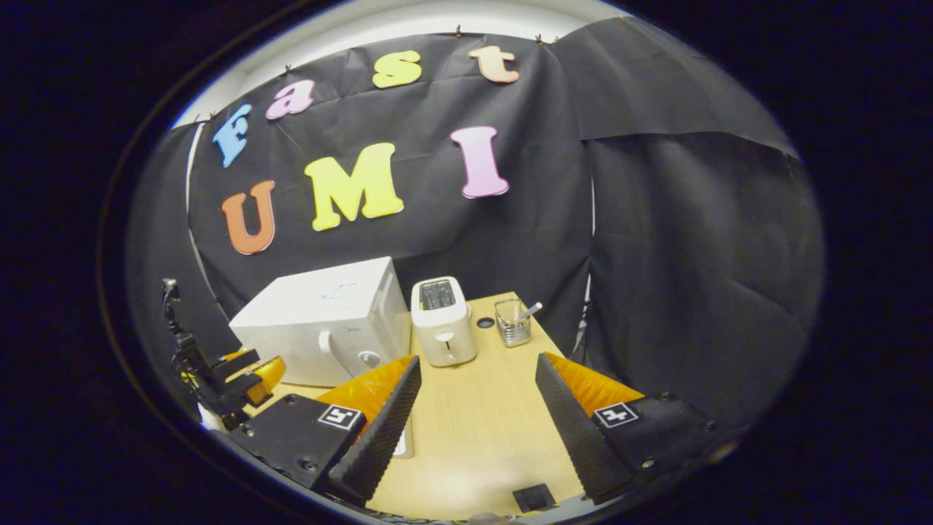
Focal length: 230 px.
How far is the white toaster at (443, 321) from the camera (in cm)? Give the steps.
Physical span ≈ 12.5 cm
Edges: (413, 327), (471, 317)
Apparent span = sqrt((471 - 413)^2 + (327 - 317)^2) = 59 px
Distance = focal length * physical span / apparent span = 230 * 12.5 / 59 = 48.7 cm
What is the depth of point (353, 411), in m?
0.066
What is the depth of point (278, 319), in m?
0.347
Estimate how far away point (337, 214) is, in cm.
73.1
